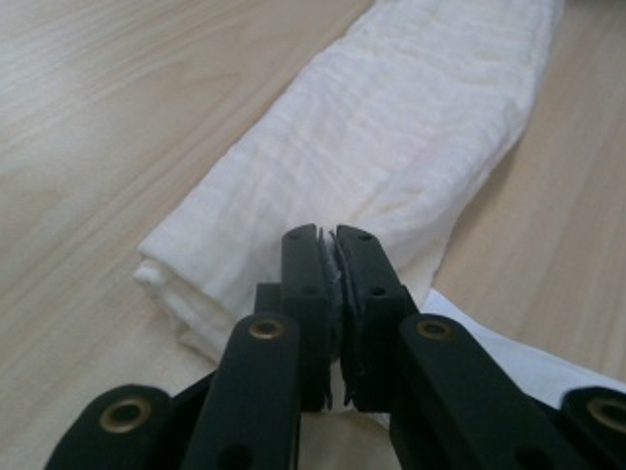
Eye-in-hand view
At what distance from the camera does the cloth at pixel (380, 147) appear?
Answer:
roughly 0.138 m
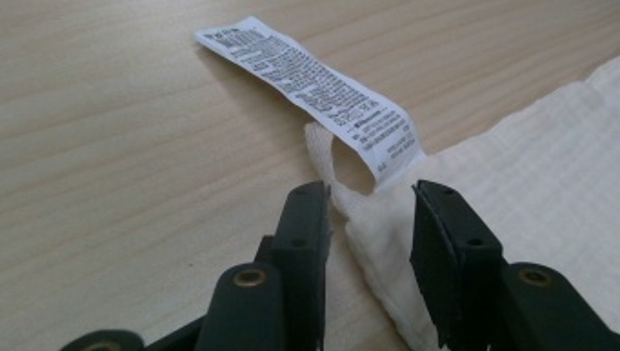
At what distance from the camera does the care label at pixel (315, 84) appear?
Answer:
roughly 0.134 m
